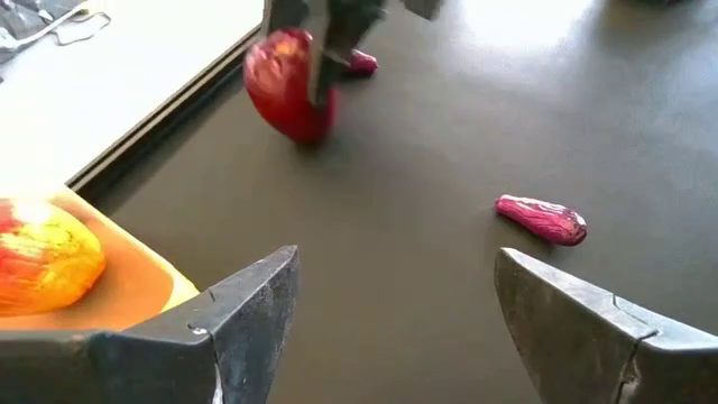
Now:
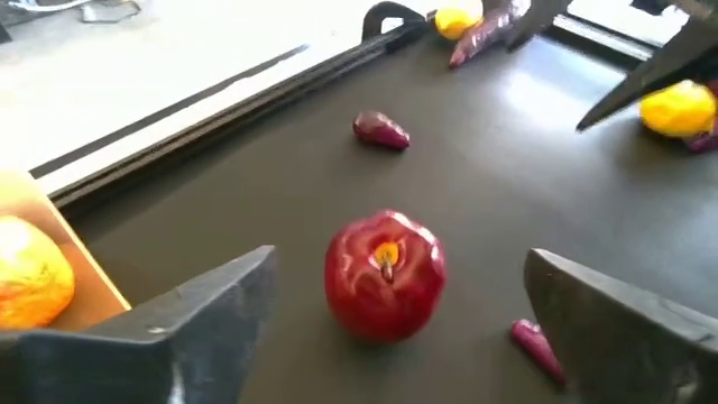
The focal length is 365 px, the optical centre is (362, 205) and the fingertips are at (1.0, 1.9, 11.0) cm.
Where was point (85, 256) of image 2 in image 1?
[113, 229]
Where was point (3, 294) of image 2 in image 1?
[43, 259]
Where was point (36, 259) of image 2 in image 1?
[61, 229]
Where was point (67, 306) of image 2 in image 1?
[104, 270]
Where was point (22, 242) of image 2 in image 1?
[47, 217]
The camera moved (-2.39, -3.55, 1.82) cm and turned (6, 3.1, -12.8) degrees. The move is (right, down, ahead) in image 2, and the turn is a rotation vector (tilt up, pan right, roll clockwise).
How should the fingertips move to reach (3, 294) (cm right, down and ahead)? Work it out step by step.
Match in image 1: (43, 259)
Lens distortion: small
Corrected for the turn = (43, 259) rotated by (-6, -3.1, 12.8) degrees = (-6, 223)
Disparity in y = 223 − 294 = -71 px
Pixels from centre = 223 − 205 = 18 px
Depth = (focal length × move down − pixels from centre × move ahead) ÷ disparity = (365 × (-3.55) − 18 × 1.82) ÷ (-71) = (-1295.75 − 32.76) ÷ (-71) = -1328.51 ÷ (-71) = 18.7 cm
Right of the camera ≈ -18.6 cm
Down from the camera ≈ 4.6 cm
Offset = (right, down, depth) − fingertips = (-18.6, 4.6, 18.7) − (1.0, 1.9, 11.0) = (-19.6, 2.7, 7.7) cm
Between the fingers? no
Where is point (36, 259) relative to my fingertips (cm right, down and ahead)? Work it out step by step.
Match in image 1: (61, 229)
Lens distortion: small
Corrected for the turn = (61, 229) rotated by (-6, -3.1, 12.8) degrees = (23, 196)
Disparity in y = 196 − 259 = -63 px
Pixels from centre = 196 − 205 = -9 px
Depth = (focal length × move down − pixels from centre × move ahead) ÷ disparity = (365 × (-3.55) − (-9) × 1.82) ÷ (-63) = (-1295.75 − (-16.38)) ÷ (-63) = -1279.37 ÷ (-63) = 20.3 cm
Right of the camera ≈ -18.4 cm
Down from the camera ≈ 3.1 cm
Offset = (right, down, depth) − fingertips = (-18.4, 3.1, 20.3) − (1.0, 1.9, 11.0) = (-19.4, 1.2, 9.3) cm
Between the fingers? no
